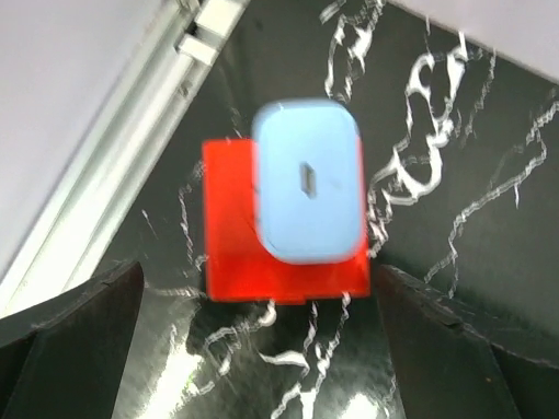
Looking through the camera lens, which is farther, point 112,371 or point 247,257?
point 247,257

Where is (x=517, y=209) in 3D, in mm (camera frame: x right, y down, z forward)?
(117, 0, 213)

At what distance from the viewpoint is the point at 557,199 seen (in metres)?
0.21

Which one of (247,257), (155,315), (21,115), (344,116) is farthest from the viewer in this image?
(155,315)

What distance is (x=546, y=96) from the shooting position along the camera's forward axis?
21.9 centimetres

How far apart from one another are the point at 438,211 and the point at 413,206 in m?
0.01

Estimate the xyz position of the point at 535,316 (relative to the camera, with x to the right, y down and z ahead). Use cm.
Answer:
(12.3, 5.2, 20.6)

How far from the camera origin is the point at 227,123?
0.728 ft

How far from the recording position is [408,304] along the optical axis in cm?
12.1

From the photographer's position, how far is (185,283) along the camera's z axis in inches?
8.40

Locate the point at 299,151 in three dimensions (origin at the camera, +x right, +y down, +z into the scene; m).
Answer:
(0.005, -0.015, 0.114)

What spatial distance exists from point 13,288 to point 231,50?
0.17 m

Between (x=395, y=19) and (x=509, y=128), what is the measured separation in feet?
0.27

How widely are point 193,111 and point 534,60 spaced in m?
0.17

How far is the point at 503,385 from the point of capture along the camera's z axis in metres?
0.07

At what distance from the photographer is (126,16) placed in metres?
0.22

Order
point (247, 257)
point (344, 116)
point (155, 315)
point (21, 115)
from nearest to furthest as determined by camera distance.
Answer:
1. point (344, 116)
2. point (247, 257)
3. point (21, 115)
4. point (155, 315)

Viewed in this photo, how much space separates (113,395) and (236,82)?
0.530 ft

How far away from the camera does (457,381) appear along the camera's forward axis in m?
0.09

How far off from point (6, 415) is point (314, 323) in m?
0.15

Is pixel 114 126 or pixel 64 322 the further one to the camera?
pixel 114 126

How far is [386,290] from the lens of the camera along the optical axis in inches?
5.63
